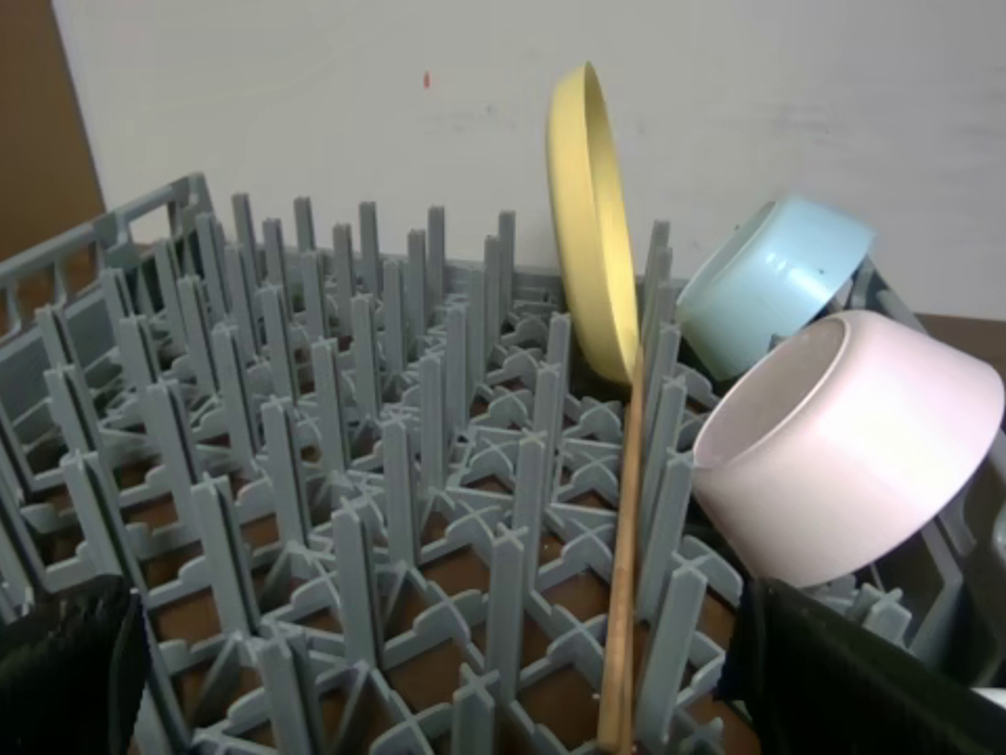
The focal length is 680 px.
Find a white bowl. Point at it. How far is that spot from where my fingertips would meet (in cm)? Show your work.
Where the fingertips would meet: pixel (422, 619), depth ~ 9.5 cm
White bowl: pixel (845, 437), depth ~ 22.4 cm
Ahead = object depth - fingertip depth = 22.4 - 9.5 = 12.9 cm
Right of the fingertips ~ 13.9 cm
Down from the fingertips ~ -1.4 cm
Total distance = sqrt(ahead**2 + right**2 + down**2) = sqrt(12.9**2 + 13.9**2 + (-1.4)**2) = 19.0 cm
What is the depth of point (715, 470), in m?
0.261
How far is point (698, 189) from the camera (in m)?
0.549
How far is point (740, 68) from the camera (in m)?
0.501
